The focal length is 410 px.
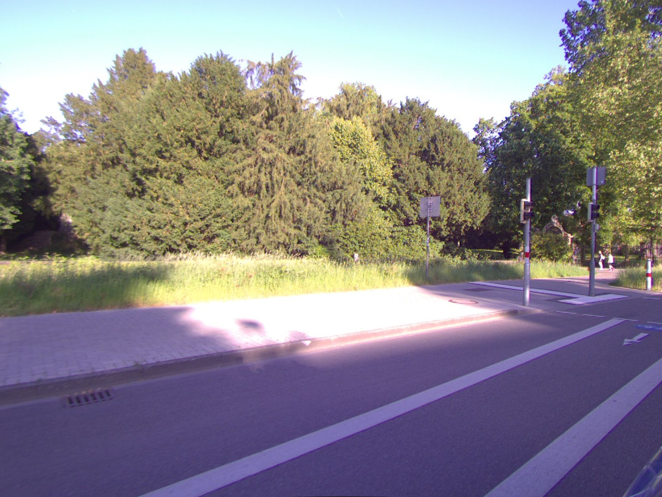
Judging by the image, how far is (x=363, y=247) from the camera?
31896 mm

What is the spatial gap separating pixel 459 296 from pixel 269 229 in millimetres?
21123

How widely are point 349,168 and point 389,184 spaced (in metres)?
7.41

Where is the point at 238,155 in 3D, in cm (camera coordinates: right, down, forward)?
(-688, -664, 3075)

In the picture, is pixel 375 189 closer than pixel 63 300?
No

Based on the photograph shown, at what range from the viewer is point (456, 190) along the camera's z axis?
34.7 m

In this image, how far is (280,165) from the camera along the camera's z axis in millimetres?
30185

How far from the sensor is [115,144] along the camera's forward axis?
34.2 m

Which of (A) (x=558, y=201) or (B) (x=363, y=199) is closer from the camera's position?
(B) (x=363, y=199)

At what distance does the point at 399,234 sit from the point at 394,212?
268 cm

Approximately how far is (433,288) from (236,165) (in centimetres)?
2068

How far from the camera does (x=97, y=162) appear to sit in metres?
34.8

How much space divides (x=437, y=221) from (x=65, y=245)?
47.9 m

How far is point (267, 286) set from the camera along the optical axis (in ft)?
38.3

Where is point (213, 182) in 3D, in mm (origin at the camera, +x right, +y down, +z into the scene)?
(-8652, -4691, 30562)

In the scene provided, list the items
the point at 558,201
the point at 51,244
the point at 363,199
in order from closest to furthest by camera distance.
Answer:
the point at 363,199, the point at 558,201, the point at 51,244

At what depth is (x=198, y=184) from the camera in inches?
1095

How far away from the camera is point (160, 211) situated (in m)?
26.2

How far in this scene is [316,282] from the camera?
12.9m

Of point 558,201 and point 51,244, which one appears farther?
point 51,244

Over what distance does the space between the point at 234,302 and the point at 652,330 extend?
8.82 metres

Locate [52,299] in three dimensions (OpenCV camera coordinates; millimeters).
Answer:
(-5733, 1005, 8683)

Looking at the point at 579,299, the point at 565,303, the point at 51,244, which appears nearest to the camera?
the point at 565,303
